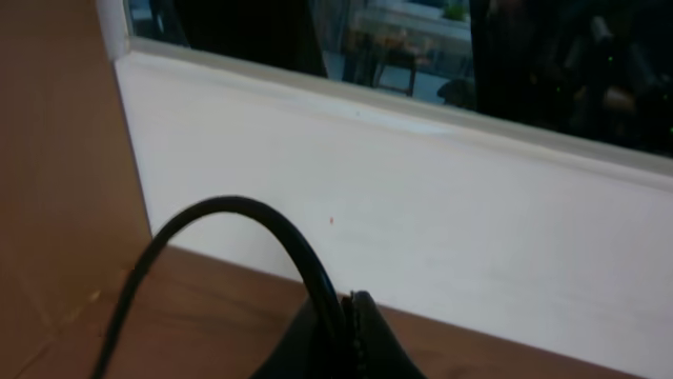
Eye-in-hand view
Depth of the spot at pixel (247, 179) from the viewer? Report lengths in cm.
56.2

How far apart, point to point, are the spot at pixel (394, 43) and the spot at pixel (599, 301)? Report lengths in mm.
519

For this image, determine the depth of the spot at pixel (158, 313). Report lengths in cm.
57.6

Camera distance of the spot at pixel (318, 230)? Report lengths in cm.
58.7

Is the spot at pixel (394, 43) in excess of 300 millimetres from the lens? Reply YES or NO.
YES.

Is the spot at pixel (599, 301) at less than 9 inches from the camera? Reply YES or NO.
NO.

